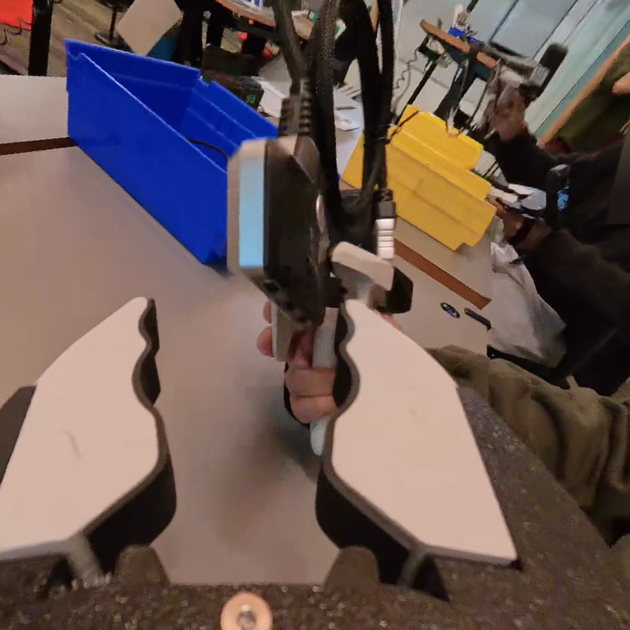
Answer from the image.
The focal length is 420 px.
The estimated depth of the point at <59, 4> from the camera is 3414 mm.
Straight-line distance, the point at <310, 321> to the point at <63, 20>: 4295 mm.
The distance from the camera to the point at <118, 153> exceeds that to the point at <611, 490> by 72 mm.
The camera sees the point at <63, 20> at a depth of 3152 mm.
